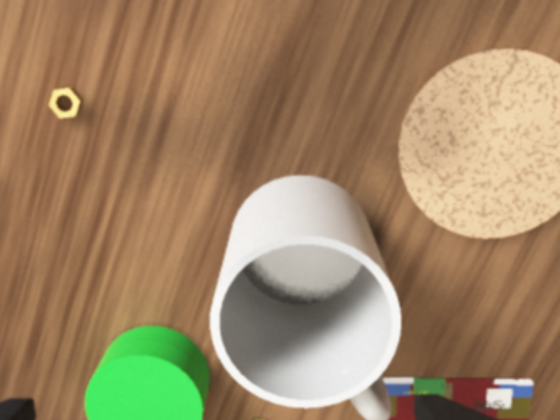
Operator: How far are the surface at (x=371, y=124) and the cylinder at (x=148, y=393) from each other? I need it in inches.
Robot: About 6.7 in.
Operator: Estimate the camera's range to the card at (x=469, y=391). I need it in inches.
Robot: About 13.8 in.
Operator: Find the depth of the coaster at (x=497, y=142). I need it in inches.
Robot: About 12.1 in.
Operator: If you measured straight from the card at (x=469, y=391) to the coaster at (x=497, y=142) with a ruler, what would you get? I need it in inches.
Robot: About 5.3 in.
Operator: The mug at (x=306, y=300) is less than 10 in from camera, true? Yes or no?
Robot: No.
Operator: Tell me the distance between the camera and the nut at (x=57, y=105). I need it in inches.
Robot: About 12.0 in.
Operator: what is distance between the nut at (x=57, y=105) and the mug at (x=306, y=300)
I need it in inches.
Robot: About 6.1 in.
